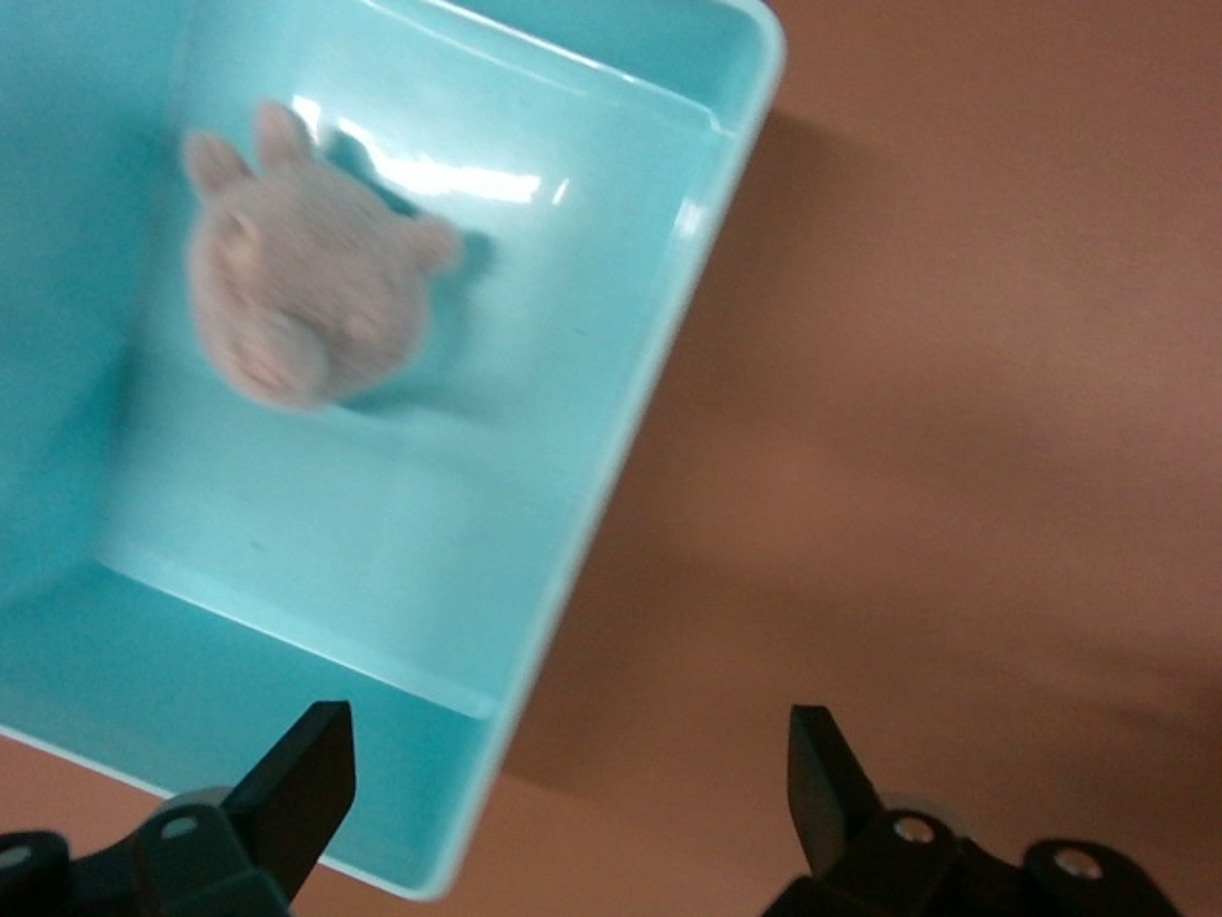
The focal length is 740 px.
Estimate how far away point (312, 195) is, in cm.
25.6
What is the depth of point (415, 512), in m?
0.34
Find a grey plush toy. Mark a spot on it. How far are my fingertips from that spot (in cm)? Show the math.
Where the fingertips would meet: at (570, 746), depth: about 16.4 cm
Grey plush toy: at (306, 297), depth: about 24.9 cm
Forward = object depth - fingertip depth = 24.9 - 16.4 = 8.5 cm
Right of the fingertips: about -9.5 cm
Down from the fingertips: about -12.0 cm
Straight-line distance = sqrt(forward^2 + right^2 + down^2) = sqrt(8.5^2 + (-9.5)^2 + (-12.0)^2) = 17.5 cm
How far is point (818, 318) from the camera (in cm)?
30.3
